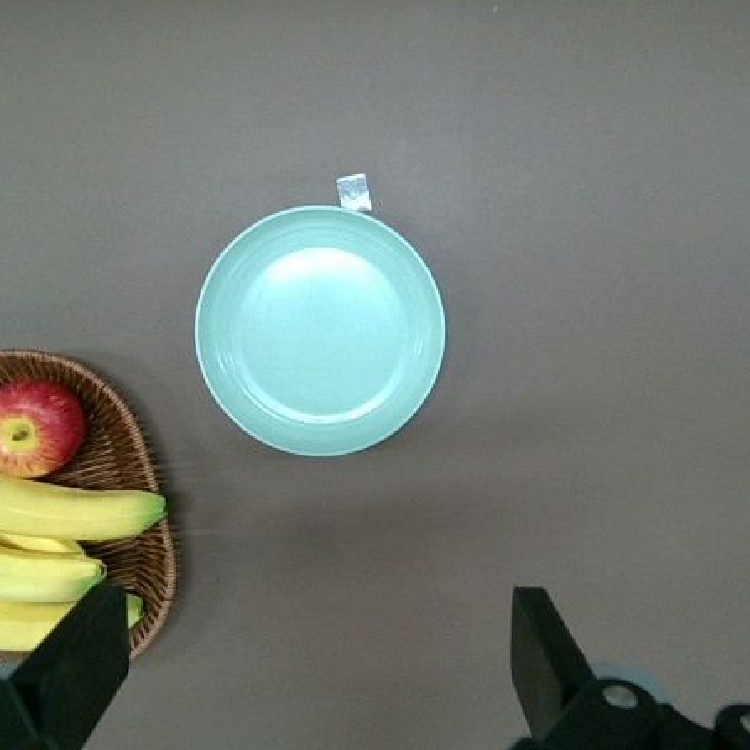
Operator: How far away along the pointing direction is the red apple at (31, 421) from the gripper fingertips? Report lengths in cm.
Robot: Roughly 31.4 cm ahead of the tips.
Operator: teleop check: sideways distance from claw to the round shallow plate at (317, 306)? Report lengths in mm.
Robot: Approximately 27 mm left.
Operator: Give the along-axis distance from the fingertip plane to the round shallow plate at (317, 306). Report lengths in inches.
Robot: Around 14.6 in to go.
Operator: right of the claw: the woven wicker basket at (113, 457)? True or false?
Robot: false
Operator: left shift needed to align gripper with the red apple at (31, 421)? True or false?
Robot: true
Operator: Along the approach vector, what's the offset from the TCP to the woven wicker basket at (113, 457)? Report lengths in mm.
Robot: About 370 mm.
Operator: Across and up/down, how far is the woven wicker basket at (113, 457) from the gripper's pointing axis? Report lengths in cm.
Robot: Go 19.7 cm left and 5.5 cm down.
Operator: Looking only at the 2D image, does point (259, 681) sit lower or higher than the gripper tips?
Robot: In the 2D image, point (259, 681) appears lower than the gripper tips.
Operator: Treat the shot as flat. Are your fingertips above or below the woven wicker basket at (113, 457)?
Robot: In the shot, the fingertips are below the woven wicker basket at (113, 457).
